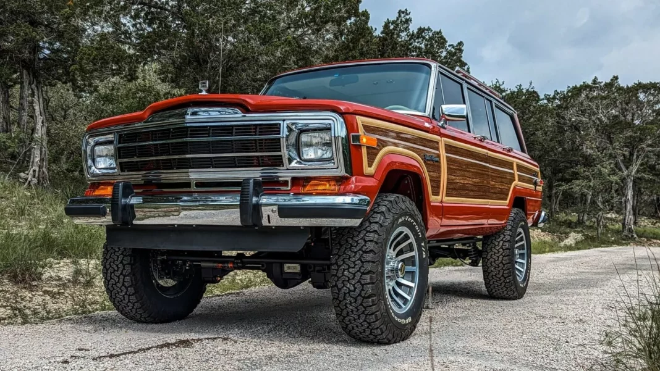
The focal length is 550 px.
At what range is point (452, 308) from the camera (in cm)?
517

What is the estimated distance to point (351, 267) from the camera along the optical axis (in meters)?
3.31

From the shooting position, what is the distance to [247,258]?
389 cm

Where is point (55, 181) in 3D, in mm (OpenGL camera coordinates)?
(-8777, 138, -17484)

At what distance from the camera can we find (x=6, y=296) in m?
5.16

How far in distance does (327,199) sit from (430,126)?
1.53 m

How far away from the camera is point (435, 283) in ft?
24.3

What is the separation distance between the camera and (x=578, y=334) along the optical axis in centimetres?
375

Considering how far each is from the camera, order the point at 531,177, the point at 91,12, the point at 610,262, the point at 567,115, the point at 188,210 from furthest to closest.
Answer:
the point at 567,115
the point at 91,12
the point at 610,262
the point at 531,177
the point at 188,210

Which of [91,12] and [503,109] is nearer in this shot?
[503,109]

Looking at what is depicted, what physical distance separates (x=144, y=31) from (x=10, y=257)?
41.5 ft

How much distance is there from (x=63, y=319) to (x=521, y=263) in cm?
480

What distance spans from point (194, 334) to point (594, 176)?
33767 mm

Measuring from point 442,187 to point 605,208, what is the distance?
106ft

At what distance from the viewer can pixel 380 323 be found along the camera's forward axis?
334 centimetres

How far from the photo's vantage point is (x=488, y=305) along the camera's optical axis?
549 cm

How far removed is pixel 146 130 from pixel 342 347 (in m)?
1.93

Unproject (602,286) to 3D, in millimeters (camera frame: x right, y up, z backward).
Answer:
(3282, -1215, -6598)

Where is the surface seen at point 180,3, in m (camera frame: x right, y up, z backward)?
(-4.62, 5.62, -16.86)

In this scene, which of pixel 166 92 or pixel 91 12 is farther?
pixel 91 12

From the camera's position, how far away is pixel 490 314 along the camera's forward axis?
477 centimetres

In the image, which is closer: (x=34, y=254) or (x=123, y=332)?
(x=123, y=332)

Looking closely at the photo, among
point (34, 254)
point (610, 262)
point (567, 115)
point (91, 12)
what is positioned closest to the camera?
point (34, 254)
